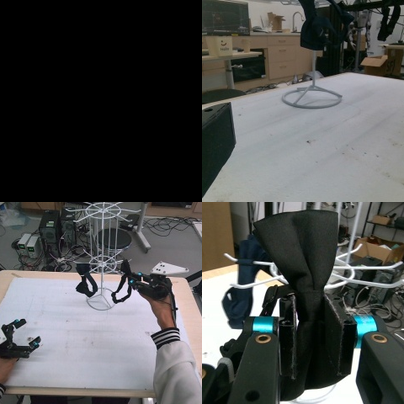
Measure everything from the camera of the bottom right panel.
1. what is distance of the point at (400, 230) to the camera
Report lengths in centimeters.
278
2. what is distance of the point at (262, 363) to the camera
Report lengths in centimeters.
6
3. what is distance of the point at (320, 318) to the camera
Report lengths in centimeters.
11
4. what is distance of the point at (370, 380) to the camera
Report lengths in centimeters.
7
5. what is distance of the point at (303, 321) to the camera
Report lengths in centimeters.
11
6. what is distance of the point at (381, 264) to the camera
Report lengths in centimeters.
174
